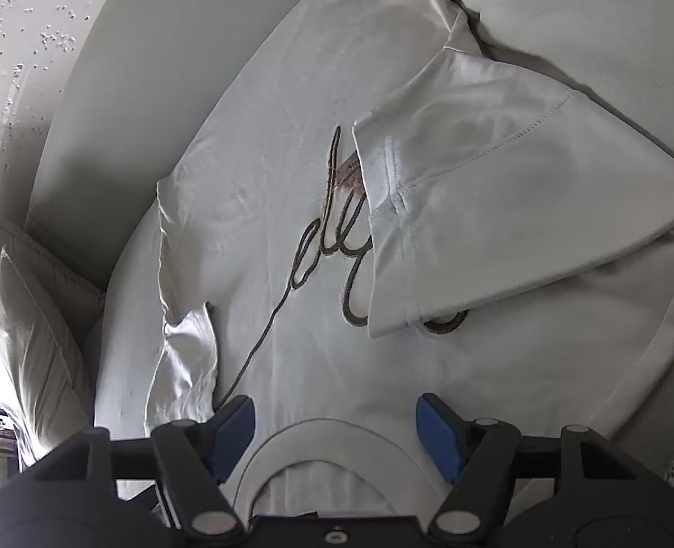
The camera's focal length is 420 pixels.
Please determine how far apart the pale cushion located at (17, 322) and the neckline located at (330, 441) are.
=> Approx. 0.812 m
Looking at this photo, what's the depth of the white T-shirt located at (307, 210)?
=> Approx. 0.281 m
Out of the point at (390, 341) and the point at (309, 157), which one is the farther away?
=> The point at (309, 157)
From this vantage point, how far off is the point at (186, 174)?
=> Approx. 0.527 m
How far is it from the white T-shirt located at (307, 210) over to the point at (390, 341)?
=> Approx. 0.128 m
